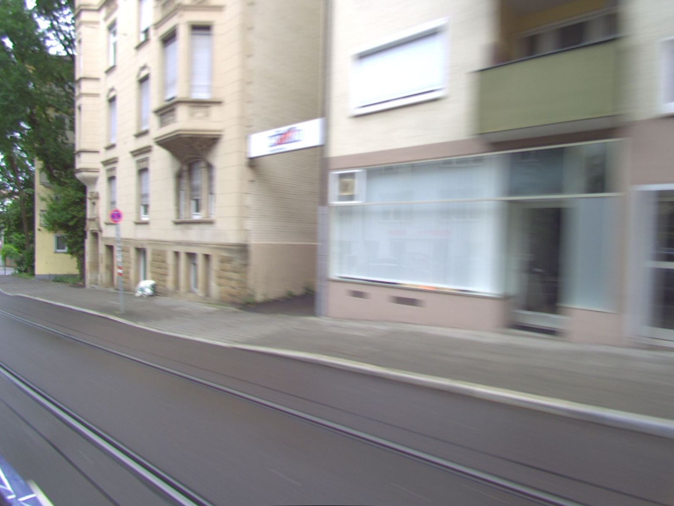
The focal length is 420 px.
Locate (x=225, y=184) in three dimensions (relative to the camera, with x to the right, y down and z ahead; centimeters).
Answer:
(-339, -203, 1266)

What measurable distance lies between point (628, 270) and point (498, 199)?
7.48ft

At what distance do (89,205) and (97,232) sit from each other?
193 centimetres

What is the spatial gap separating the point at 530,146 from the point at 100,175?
20.6 m

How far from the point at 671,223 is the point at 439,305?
146 inches

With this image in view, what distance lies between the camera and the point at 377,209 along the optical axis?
924 cm

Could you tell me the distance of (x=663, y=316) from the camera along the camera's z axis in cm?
626

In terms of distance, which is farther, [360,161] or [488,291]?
[360,161]

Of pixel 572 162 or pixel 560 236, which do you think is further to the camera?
pixel 560 236

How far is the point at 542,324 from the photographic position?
778 centimetres

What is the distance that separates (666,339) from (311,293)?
995cm

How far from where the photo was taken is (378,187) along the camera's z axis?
30.2ft

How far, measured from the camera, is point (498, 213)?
763cm

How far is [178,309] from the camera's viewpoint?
497 inches

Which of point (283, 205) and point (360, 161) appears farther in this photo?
point (283, 205)

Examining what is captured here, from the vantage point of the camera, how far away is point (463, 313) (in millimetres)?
7840

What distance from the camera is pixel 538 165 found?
7084 millimetres

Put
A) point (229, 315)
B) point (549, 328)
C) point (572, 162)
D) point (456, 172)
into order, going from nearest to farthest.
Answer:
point (572, 162) → point (549, 328) → point (456, 172) → point (229, 315)

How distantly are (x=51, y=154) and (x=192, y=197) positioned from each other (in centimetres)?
1585

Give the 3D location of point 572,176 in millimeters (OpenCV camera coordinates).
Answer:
(3717, -1182, 6752)

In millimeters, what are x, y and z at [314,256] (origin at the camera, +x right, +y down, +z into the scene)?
(-809, 114, 14539)

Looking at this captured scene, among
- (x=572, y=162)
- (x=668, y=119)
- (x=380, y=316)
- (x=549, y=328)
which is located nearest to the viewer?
(x=668, y=119)

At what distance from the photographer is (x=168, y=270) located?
1531cm
